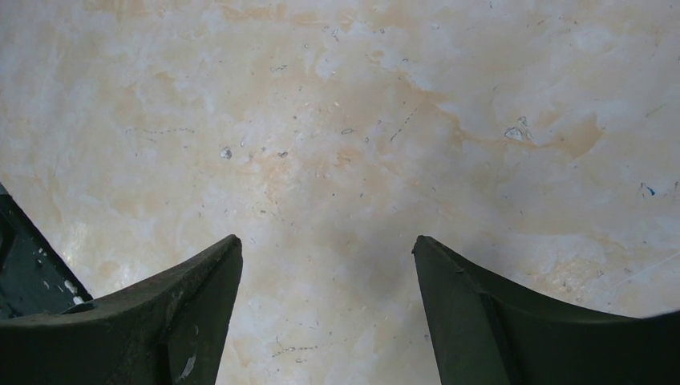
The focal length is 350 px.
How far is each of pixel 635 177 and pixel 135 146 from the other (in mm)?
303

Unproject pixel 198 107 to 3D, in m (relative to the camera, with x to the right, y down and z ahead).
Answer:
(-0.098, -0.060, 0.237)

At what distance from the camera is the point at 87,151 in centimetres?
27.9

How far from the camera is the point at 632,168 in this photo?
0.485ft

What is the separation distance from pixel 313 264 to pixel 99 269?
0.615ft

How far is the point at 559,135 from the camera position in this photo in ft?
0.519

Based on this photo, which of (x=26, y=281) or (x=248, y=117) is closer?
(x=248, y=117)

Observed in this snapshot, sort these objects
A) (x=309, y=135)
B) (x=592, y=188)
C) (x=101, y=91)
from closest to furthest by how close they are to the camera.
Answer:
(x=592, y=188)
(x=309, y=135)
(x=101, y=91)

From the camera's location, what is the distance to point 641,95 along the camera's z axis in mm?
147

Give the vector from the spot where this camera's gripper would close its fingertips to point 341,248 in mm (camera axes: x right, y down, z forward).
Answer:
(4, 10, 48)

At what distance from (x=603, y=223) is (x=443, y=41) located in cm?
11.5

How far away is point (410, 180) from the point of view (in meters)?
0.183

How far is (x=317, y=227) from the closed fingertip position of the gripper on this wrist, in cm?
5.4

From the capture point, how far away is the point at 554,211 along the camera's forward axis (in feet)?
0.520

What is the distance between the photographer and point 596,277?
0.152 meters

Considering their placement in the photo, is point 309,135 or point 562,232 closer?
point 562,232

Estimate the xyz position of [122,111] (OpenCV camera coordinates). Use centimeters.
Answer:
(-16.8, -6.5, 26.5)

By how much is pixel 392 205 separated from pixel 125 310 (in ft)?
0.451

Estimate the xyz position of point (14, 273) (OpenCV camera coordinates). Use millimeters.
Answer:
(-291, 71, 306)

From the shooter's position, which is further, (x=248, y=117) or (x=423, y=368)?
(x=248, y=117)

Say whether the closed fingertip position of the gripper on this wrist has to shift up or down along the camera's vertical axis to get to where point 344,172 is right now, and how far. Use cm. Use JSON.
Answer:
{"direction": "up", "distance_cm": 3.3}

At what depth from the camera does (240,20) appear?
0.225 metres

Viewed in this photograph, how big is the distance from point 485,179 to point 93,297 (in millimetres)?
300

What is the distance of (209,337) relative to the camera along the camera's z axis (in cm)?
10.9

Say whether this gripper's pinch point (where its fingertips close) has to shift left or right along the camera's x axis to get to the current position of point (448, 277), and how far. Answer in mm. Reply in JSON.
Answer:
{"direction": "right", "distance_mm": 38}

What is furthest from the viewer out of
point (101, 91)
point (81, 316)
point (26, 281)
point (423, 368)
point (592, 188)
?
point (26, 281)

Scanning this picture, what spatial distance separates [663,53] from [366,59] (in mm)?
132
